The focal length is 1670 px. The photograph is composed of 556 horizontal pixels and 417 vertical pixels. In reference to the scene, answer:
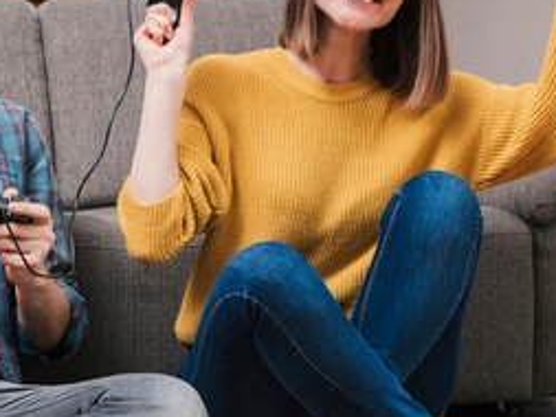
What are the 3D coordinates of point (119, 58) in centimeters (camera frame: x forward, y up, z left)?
(308, 28, 29)

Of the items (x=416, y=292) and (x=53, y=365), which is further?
(x=53, y=365)

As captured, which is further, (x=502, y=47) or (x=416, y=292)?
(x=502, y=47)

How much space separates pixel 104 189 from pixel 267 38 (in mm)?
453

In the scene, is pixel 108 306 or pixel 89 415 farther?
pixel 108 306

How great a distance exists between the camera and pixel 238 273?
2033 mm

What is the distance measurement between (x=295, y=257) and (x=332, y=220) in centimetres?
20

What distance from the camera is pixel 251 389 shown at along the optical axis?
85.0 inches

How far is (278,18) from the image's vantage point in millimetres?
3203

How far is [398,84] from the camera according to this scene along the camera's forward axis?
225 cm

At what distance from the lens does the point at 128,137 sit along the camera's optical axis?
3026 millimetres

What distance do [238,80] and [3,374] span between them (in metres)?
0.51

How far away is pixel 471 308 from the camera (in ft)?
8.70

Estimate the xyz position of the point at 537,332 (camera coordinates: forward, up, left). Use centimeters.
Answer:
(271, -20, -41)

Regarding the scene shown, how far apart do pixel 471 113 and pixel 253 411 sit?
504mm

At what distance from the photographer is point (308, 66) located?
2.26m

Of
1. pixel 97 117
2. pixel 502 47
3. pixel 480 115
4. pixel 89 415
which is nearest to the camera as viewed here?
pixel 89 415

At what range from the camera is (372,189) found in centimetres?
223

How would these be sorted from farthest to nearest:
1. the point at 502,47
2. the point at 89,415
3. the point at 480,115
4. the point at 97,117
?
the point at 502,47, the point at 97,117, the point at 480,115, the point at 89,415

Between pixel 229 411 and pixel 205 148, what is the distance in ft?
1.13

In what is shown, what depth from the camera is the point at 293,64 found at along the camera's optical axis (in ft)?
7.43

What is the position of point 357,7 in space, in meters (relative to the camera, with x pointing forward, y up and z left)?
(2.16, 0.26, -0.10)

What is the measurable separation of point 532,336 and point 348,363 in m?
0.75
